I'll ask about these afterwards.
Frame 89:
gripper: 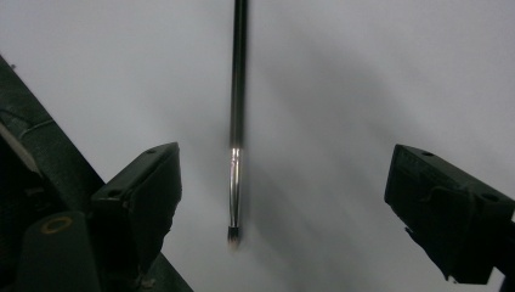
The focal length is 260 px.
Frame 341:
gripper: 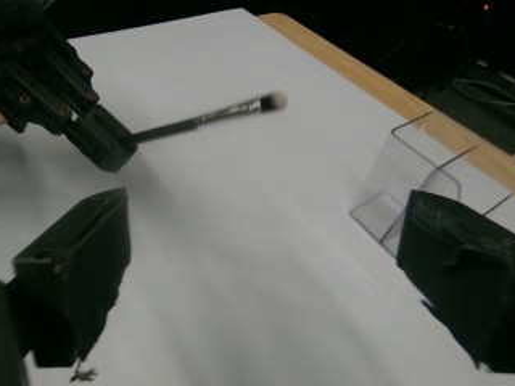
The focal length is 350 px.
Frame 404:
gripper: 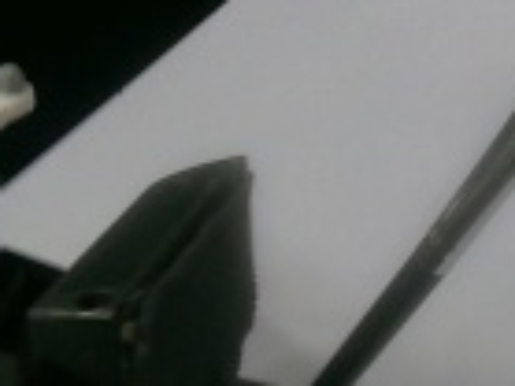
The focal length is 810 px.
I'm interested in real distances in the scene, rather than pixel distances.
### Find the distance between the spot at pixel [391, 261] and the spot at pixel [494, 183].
Best guess: 22.2 cm.

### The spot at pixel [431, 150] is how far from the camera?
38.4 cm or so.

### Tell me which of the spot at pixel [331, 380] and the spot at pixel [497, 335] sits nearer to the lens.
The spot at pixel [331, 380], by the look of it.

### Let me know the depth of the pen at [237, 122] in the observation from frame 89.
Maybe 14.4 cm.

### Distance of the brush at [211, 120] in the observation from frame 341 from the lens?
Close to 19.1 cm.

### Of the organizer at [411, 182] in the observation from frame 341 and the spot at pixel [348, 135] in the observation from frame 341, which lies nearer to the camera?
The organizer at [411, 182] in the observation from frame 341.

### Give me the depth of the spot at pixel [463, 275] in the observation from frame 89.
6.4 cm or so.

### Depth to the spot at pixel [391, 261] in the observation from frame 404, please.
Approximately 34.8 cm.

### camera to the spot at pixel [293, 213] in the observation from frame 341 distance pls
Roughly 34.1 cm from the viewpoint.

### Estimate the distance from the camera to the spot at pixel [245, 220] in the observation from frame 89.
It's 14.3 cm away.

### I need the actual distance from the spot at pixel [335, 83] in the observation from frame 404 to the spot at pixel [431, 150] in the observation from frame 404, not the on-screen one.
Approximately 9.4 cm.

